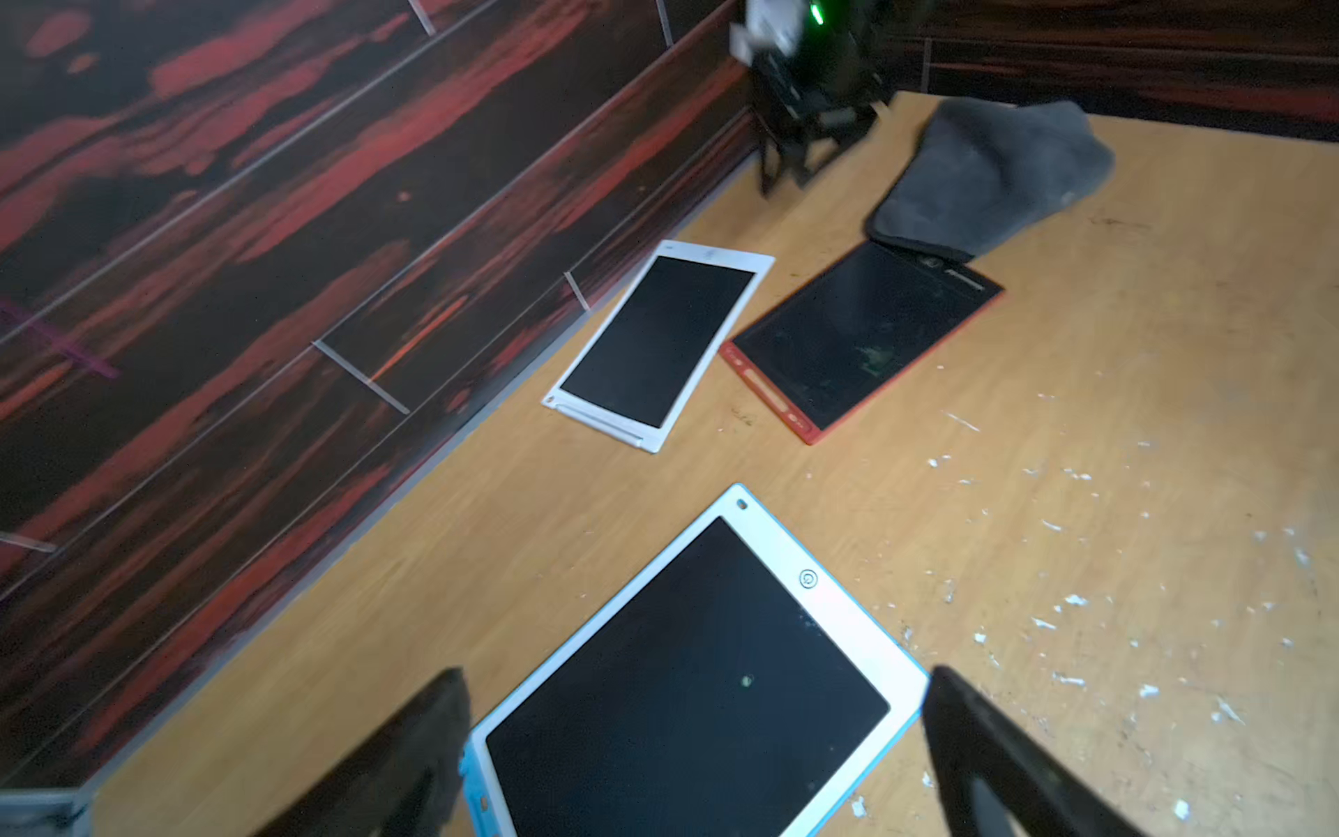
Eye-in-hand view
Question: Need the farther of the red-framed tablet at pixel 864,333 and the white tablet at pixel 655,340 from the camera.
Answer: the white tablet

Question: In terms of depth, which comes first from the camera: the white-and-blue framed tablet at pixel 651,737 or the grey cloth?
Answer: the white-and-blue framed tablet

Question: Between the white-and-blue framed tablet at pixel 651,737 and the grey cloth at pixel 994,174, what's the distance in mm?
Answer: about 538 mm

